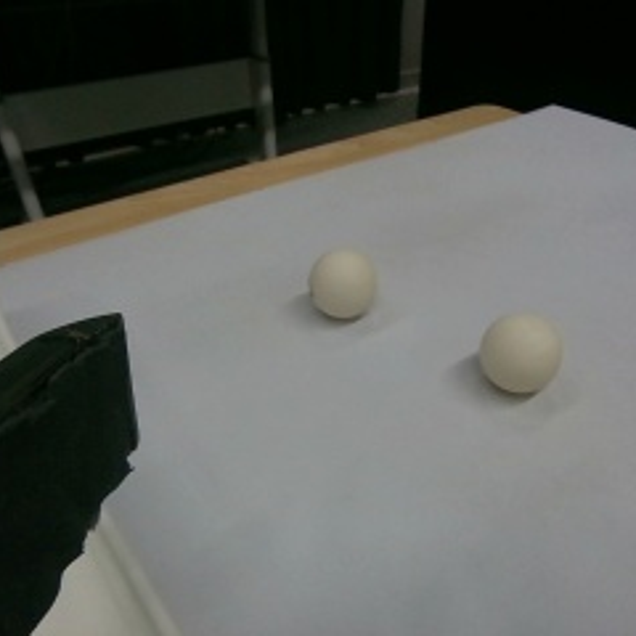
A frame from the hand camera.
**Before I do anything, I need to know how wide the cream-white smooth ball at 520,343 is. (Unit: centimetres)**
3.8 cm

